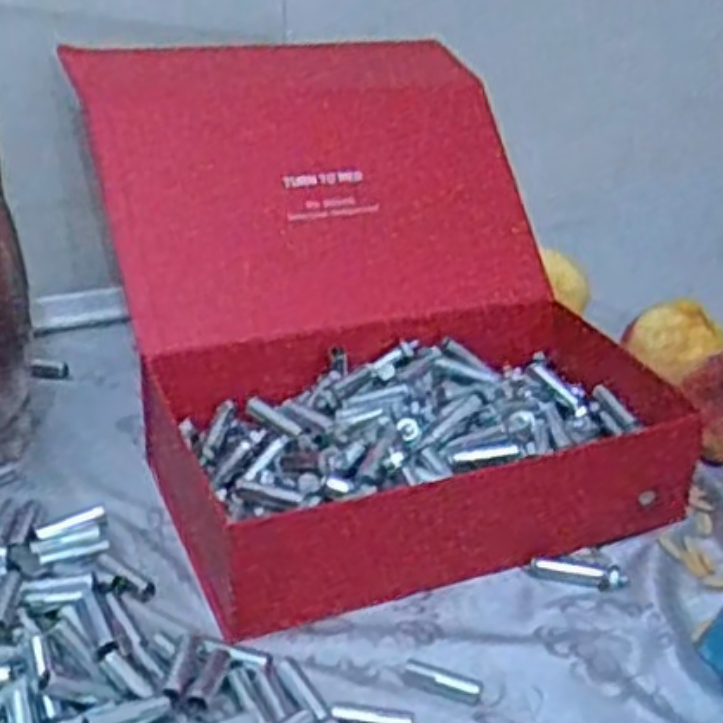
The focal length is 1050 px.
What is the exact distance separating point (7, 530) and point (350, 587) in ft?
0.649

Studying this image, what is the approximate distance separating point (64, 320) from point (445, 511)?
38.3cm

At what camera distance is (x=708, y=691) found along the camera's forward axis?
52.3 centimetres

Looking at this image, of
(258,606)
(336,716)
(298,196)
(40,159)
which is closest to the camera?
(336,716)

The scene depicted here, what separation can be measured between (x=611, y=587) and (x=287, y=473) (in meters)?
0.195

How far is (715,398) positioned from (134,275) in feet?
1.247

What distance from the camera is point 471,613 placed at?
1.871 feet

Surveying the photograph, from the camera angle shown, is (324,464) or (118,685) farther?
(324,464)

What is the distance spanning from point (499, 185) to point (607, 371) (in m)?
0.160

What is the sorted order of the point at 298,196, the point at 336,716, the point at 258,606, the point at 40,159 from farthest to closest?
the point at 40,159
the point at 298,196
the point at 258,606
the point at 336,716

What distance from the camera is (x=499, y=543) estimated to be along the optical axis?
2.017ft

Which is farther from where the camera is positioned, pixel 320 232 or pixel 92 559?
pixel 320 232

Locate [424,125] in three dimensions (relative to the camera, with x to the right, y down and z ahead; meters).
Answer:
(0.046, -0.171, 0.768)

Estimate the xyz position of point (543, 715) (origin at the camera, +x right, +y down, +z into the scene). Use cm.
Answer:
(8.9, 17.3, 50.5)

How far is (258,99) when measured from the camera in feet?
2.419

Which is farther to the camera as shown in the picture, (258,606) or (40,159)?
(40,159)

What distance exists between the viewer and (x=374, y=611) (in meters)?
0.567

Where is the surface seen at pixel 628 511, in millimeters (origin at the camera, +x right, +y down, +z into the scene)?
(161, 90, 625)

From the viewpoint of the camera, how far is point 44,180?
2.766 ft

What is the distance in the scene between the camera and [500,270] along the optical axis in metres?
0.743

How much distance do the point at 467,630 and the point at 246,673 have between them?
12.3 centimetres

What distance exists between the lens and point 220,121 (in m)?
0.719

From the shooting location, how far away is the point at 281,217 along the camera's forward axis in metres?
0.720
